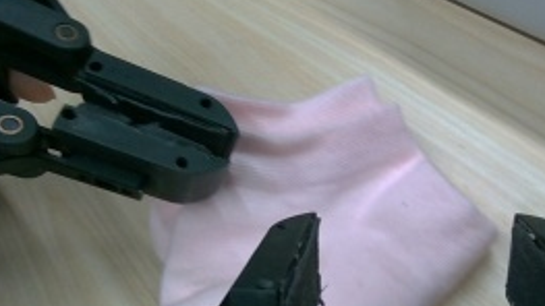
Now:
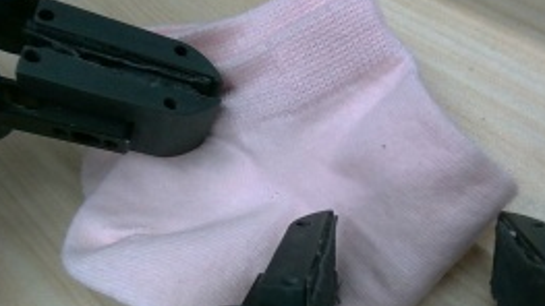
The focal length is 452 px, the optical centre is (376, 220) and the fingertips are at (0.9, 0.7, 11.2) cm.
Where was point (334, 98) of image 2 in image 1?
[367, 175]
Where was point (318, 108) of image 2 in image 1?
[353, 180]
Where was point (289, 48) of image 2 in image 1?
[337, 134]
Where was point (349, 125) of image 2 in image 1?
[375, 193]
